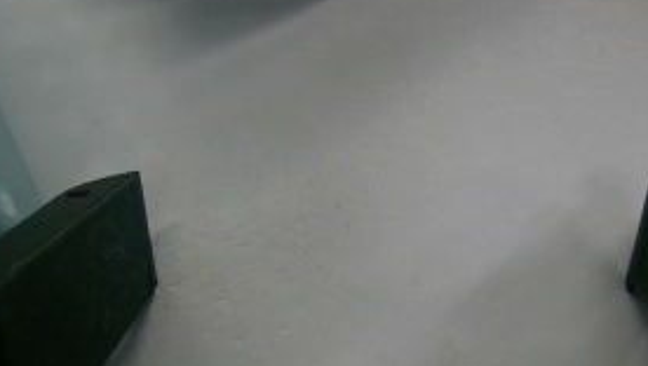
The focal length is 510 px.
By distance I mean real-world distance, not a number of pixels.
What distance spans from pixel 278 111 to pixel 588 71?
7.3 cm

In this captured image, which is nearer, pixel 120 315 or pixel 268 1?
pixel 120 315

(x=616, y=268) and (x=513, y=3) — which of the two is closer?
(x=616, y=268)

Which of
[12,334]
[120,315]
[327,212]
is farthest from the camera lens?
[327,212]

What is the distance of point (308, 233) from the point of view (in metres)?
0.10

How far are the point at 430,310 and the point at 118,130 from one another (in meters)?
0.07

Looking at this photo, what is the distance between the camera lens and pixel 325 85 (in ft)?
0.38

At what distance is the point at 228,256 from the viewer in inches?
3.88

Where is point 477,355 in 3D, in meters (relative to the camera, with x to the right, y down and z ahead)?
(0.028, 0.031, 0.088)

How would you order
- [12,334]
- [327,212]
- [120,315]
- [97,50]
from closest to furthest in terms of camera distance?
[12,334] < [120,315] < [327,212] < [97,50]

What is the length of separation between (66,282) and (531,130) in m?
0.09

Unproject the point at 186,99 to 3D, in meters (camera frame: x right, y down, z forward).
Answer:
(-0.030, -0.018, 0.115)

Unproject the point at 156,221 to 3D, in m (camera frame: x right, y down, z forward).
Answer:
(-0.033, 0.008, 0.103)

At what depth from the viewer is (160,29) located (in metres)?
0.12

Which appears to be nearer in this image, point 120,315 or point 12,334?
point 12,334

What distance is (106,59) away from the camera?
0.397 feet

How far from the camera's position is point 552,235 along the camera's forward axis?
0.323 feet

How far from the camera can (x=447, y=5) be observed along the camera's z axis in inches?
4.97

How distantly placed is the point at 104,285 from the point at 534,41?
106 mm

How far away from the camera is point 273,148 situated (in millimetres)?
109

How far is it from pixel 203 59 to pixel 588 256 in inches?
3.68

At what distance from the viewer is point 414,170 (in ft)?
0.35

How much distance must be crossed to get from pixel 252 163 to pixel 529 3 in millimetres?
80
